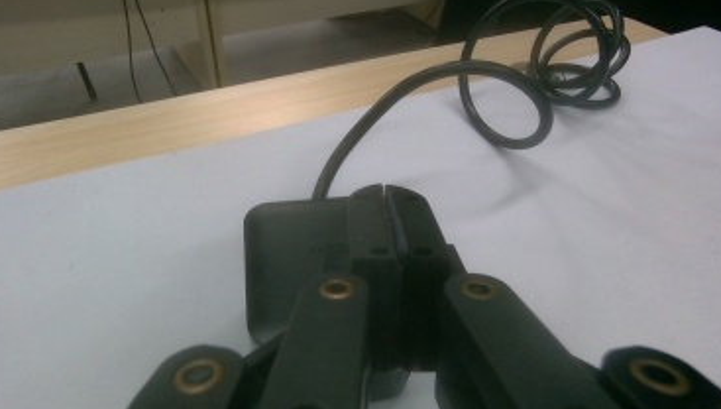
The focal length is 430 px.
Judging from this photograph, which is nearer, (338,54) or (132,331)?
(132,331)

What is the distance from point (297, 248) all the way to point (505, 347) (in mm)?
98

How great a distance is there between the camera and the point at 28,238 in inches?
8.21

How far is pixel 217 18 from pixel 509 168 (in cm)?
122.9

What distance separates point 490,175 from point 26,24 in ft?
4.110

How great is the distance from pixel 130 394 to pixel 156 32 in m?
1.274

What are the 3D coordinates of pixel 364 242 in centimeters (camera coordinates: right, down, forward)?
(0.1, 0.8, 8.5)

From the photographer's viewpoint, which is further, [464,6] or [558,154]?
[464,6]

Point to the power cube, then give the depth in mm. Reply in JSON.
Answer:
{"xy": [293, 254], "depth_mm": 146}

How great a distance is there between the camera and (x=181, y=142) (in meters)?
0.305

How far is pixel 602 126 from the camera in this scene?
329mm

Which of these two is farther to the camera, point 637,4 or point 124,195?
point 637,4

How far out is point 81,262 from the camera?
0.202m

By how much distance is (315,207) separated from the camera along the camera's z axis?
162mm

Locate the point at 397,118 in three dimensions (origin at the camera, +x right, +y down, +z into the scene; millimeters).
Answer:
(27, -62, 311)

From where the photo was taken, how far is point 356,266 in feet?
0.264

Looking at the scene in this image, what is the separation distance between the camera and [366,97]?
1.204 feet

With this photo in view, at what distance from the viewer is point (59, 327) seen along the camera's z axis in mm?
178
